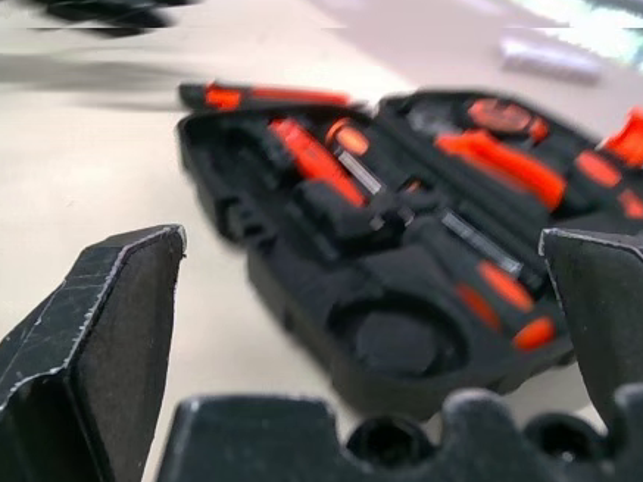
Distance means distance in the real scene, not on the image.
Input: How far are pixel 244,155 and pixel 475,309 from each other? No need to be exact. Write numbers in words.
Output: eighteen centimetres
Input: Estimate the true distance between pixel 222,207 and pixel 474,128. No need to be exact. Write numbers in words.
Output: twenty-one centimetres
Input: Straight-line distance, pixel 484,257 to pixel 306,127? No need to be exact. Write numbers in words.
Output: sixteen centimetres
